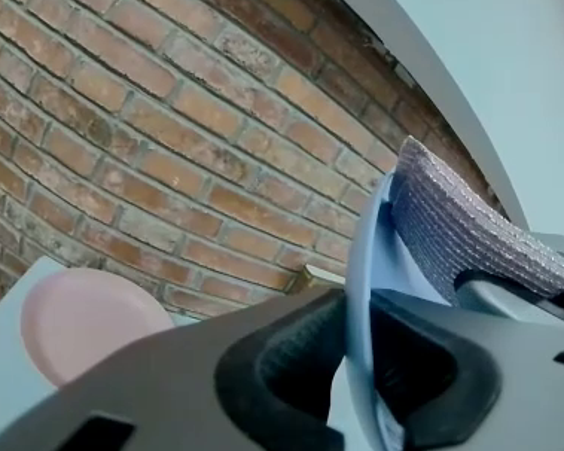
> Which is the more distant of the spot at pixel (444, 219) and the spot at pixel (203, 206)?
Options: the spot at pixel (444, 219) | the spot at pixel (203, 206)
the spot at pixel (203, 206)
> please estimate depth for the spot at pixel (201, 60)
Options: 307 mm | 144 mm
307 mm
> Less than 170 mm between the lens and the spot at pixel (265, 142)?
Options: No | Yes
No
